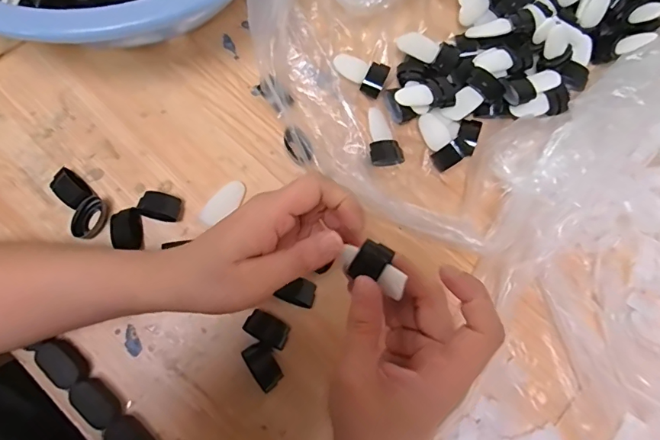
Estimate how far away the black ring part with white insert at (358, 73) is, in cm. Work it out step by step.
Opposite edges: (332, 62), (385, 84)
Actual size ≈ 5.2 cm
Size in the image = √((385 - 332)² + (84 - 62)²) = 57 px
Focal length ≈ 450 px
Distance = focal length · actual size / size in the image = 450 · 5.2 / 57 = 41.1 cm
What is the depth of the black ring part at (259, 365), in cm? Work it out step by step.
Opposite edges: (251, 344), (275, 387)
Actual size ≈ 3.7 cm
Size in the image = √((275 - 251)² + (387 - 344)²) = 49 px
Distance = focal length · actual size / size in the image = 450 · 3.7 / 49 = 34.0 cm
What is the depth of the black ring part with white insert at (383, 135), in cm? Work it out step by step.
Opposite edges: (376, 107), (388, 166)
Actual size ≈ 5.3 cm
Size in the image = √((388 - 376)² + (166 - 107)²) = 60 px
Distance = focal length · actual size / size in the image = 450 · 5.3 / 60 = 39.8 cm
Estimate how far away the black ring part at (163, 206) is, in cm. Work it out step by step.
Opposite edges: (138, 201), (183, 213)
Actual size ≈ 3.9 cm
Size in the image = √((183 - 138)² + (213 - 201)²) = 47 px
Distance = focal length · actual size / size in the image = 450 · 3.9 / 47 = 37.3 cm
